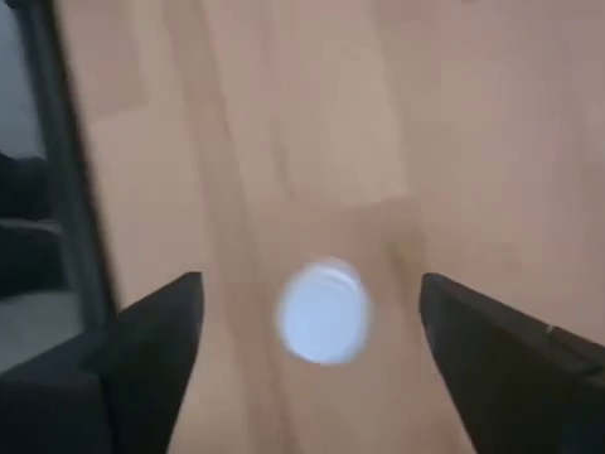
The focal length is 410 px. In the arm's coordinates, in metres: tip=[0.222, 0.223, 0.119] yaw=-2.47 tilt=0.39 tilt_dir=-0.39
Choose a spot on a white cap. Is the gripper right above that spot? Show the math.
White cap: at (320, 310)
Where the gripper would land: (342, 250)
Error right in the image ~ -0.006 m
Error up in the image ~ -0.022 m
Image right, in the arm's axes = (cos(yaw), sin(yaw)) = (cos(-2.47), sin(-2.47)) = (-0.783, -0.622)
Image up, in the arm's axes = (-sin(yaw), cos(yaw)) = (0.622, -0.783)
Move = error right * image right + error up * image up = -0.006 * (-0.783, -0.622) + (-0.022) * (0.622, -0.783) = (-0.009, 0.021) m
Target = tip + move = (0.222, 0.223) + (-0.009, 0.021) = (0.213, 0.244) m
Length of the move = sqrt((-0.009)**2 + 0.021**2) = 0.023 m
Lined up (within 0.02 m)? 0.023 >= 0.02, so no
